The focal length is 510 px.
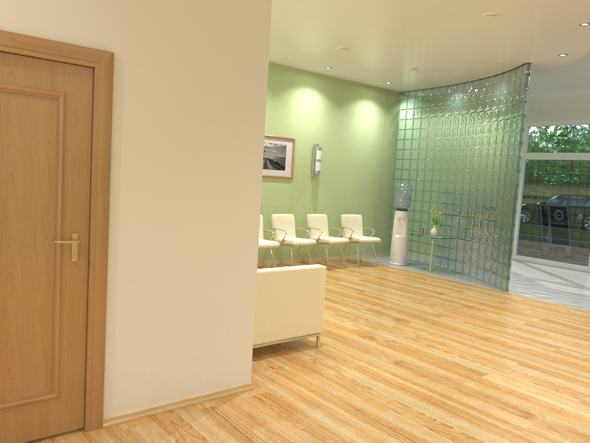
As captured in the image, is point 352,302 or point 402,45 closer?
point 352,302

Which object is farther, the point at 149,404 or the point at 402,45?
the point at 402,45

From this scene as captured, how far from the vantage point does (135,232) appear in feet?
9.73

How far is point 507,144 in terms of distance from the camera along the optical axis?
784 cm

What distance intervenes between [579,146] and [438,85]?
3.33m

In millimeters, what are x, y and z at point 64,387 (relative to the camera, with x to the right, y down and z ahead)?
(-1270, 914, 2818)

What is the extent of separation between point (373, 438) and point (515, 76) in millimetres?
6492

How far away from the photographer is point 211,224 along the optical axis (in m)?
3.28

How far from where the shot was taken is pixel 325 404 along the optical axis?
3.44 m

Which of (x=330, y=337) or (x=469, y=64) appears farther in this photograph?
(x=469, y=64)

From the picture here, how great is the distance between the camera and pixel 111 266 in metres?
2.90

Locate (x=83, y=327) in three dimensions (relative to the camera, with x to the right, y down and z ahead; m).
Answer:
(-1.18, 0.59, 2.85)

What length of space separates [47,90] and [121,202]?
27.3 inches

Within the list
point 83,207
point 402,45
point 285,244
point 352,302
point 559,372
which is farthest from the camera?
point 285,244

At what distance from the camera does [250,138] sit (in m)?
3.40

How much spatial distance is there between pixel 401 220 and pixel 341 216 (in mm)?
1119

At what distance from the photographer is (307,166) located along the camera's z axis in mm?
9054

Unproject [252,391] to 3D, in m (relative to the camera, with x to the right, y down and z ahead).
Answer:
(-0.30, 1.19, 3.58)

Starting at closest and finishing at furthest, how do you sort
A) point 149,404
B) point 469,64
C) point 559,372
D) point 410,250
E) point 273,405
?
point 149,404 < point 273,405 < point 559,372 < point 469,64 < point 410,250

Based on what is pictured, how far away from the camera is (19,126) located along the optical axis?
2547mm

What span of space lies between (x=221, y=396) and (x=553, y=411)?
230 centimetres

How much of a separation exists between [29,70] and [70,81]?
7.7 inches

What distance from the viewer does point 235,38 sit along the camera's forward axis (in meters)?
3.25
